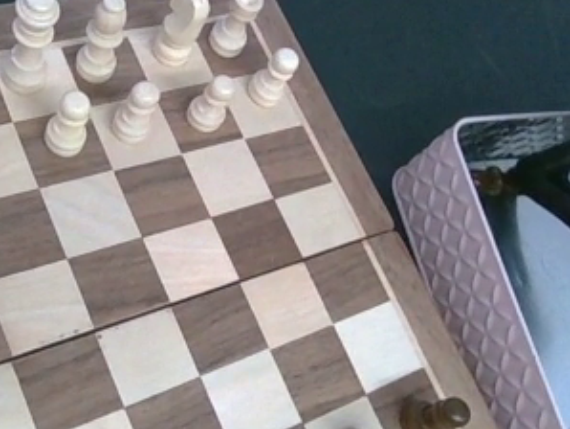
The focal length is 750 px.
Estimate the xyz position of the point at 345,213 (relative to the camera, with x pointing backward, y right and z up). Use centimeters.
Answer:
(-32.7, 2.5, 0.0)

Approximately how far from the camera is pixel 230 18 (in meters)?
0.32

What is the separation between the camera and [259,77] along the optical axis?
32.6 cm

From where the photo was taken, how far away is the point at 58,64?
29.9 centimetres

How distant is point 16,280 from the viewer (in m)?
0.25

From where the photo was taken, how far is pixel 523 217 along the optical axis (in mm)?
404

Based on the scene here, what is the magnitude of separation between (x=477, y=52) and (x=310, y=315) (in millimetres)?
222

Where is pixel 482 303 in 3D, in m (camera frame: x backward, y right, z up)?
(-0.327, 0.082, -0.038)

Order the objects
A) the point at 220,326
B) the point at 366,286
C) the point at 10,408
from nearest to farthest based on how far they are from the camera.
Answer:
1. the point at 10,408
2. the point at 220,326
3. the point at 366,286

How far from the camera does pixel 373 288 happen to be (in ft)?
1.04

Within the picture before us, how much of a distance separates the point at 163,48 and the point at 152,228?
0.08 metres

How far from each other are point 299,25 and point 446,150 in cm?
11.2

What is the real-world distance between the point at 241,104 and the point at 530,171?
0.13m

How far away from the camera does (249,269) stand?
0.971 ft

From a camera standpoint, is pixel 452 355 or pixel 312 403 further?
pixel 452 355

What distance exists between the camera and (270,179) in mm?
318

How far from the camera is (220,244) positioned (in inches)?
11.62

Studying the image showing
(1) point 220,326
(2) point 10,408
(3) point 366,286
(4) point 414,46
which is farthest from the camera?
(4) point 414,46

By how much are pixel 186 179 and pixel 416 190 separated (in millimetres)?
116

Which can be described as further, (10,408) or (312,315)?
(312,315)

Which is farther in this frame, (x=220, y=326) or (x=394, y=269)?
(x=394, y=269)

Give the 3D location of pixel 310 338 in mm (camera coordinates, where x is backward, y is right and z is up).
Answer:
(-295, 10, -48)

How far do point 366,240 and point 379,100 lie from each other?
103 millimetres
